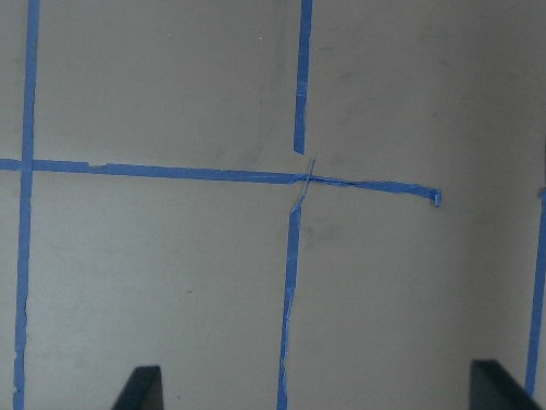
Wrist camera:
Guess how far the spot at (x=143, y=382) is from the lens.

About 5.3 inches.

distance from camera to the spot at (x=145, y=134)?

17.9 inches.

How far from the camera would you say the spot at (x=503, y=86) is?

18.2 inches or so.

